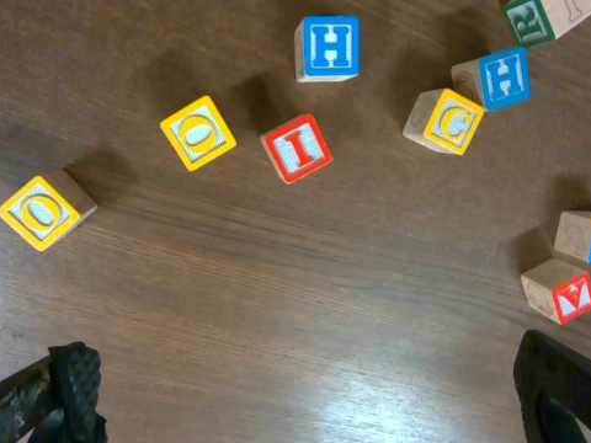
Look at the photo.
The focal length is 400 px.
Input: Keeping the gripper fixed, which way in the image must the wooden cube at pixel [52, 204] be moved to line up with it: left or right?
Output: right
Input: So in this frame, is the blue-lettered cube at pixel [489, 78] off to the left or the right of the gripper?
Output: right
Input: in the photo, does the wooden cube at pixel [52, 204] have to go down or up to get to the blue-lettered cube at pixel [489, 78]?
Output: up
